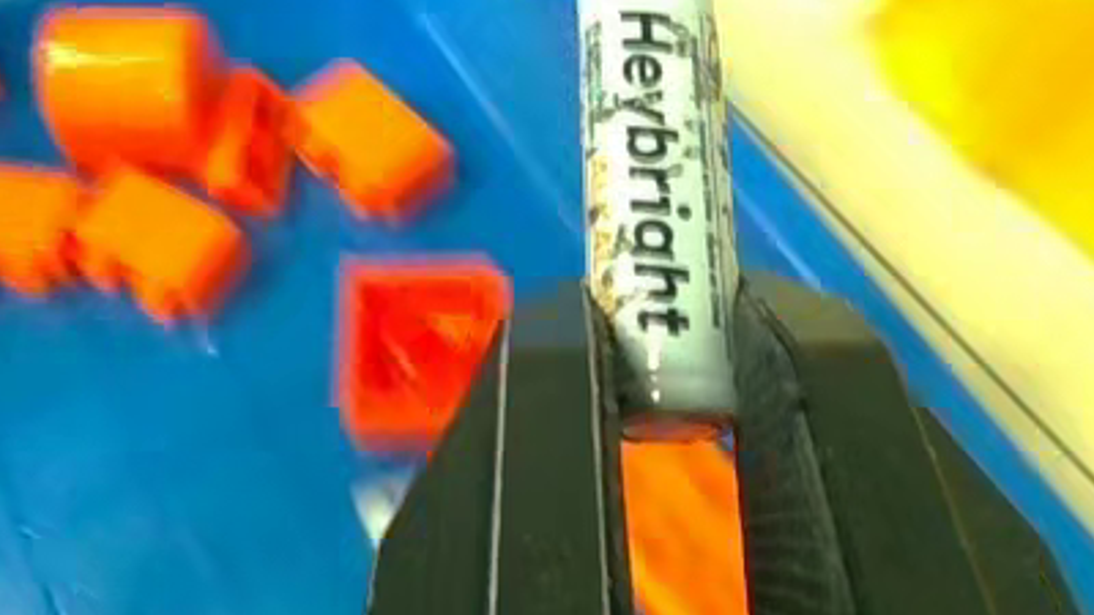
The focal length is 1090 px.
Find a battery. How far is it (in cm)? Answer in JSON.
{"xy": [652, 170], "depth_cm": 10.2}
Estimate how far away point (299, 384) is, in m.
0.215
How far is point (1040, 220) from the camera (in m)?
0.242
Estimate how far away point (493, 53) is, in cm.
25.3
